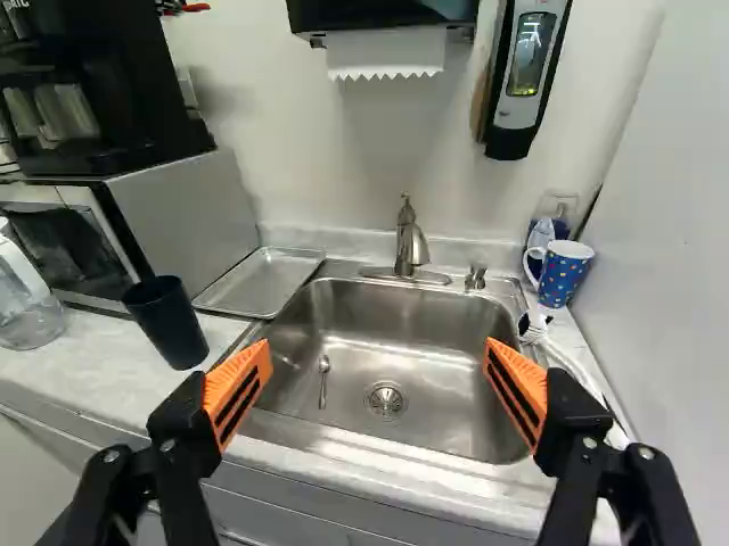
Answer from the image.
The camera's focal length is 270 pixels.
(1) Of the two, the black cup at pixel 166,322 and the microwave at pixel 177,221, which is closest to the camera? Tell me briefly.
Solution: The black cup is the nearer one.
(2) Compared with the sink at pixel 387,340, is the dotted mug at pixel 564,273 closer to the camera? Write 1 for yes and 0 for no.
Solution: 1
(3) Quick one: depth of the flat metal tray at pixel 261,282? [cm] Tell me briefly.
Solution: Roughly 76.6 centimeters.
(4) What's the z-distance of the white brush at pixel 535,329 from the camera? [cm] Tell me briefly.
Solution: The depth is 53.0 centimeters.
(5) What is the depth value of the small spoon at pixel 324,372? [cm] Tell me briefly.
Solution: Close to 76.3 centimeters.
